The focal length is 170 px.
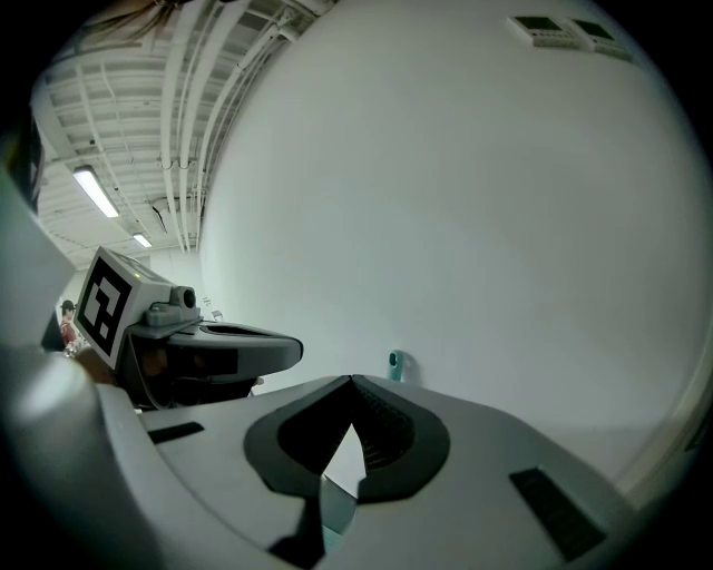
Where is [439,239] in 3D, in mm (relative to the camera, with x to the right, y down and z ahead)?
(104, -59, 193)

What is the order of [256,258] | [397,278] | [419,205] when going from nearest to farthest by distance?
1. [419,205]
2. [397,278]
3. [256,258]

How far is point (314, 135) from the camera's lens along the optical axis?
0.286 metres

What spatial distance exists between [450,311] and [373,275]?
12.4cm

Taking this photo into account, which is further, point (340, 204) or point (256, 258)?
point (256, 258)

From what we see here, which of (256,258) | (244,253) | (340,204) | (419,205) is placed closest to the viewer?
(419,205)

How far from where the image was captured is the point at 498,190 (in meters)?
0.139

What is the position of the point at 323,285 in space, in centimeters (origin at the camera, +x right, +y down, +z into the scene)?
(-6.6, -0.3, 34.1)

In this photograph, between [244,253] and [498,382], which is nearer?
[498,382]

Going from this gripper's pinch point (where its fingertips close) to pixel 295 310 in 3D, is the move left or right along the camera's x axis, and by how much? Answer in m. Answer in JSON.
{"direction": "left", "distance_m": 0.153}

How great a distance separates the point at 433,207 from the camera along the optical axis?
0.620 feet

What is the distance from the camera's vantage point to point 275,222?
427mm

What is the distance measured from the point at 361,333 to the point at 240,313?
2.932ft

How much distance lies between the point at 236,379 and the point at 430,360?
23.8 centimetres

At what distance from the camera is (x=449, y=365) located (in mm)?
209

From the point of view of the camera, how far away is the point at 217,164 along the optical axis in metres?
0.950

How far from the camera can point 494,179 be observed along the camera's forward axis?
0.138 meters

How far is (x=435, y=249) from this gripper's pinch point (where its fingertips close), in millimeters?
173

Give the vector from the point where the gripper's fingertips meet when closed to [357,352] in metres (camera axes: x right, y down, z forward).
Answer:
(0.009, 0.074, 0.210)

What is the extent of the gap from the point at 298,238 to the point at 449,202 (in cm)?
31.6

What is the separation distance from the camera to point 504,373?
0.532 feet

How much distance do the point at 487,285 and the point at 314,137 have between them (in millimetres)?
419

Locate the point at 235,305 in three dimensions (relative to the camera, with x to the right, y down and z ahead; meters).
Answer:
(-0.742, 0.114, 0.909)

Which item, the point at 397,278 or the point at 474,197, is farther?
the point at 397,278

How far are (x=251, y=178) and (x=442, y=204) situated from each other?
0.675m

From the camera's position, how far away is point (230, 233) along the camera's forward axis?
2.533 feet

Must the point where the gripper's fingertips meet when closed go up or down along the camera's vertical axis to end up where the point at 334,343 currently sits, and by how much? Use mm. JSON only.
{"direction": "down", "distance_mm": 69}
